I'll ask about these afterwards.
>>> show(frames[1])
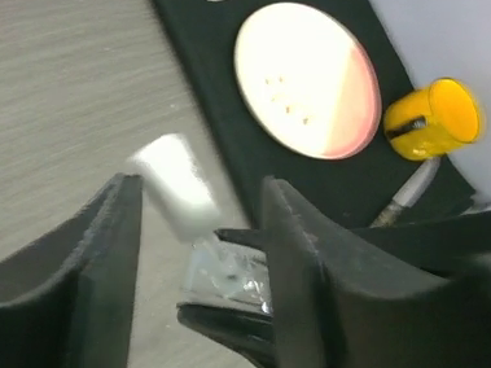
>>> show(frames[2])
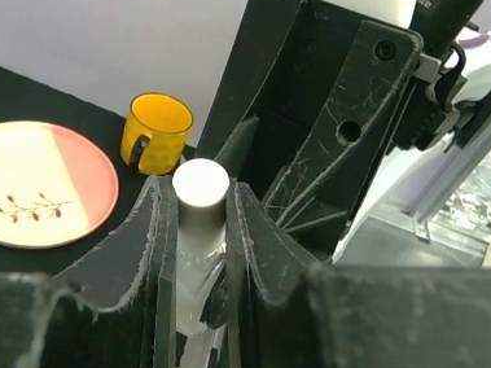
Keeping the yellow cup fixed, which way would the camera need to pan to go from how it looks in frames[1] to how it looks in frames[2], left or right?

right

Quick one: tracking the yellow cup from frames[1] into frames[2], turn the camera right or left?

left

